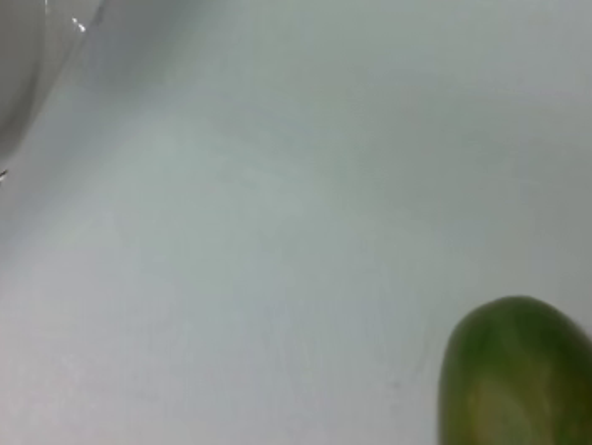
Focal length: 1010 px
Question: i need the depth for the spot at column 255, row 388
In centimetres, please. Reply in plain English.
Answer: The depth of the spot at column 255, row 388 is 23.7 centimeters.

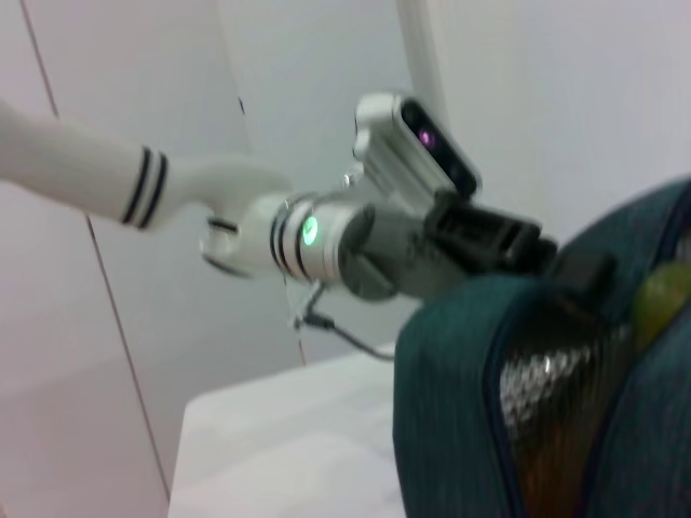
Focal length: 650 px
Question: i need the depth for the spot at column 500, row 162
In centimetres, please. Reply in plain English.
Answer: The depth of the spot at column 500, row 162 is 115.4 centimeters.

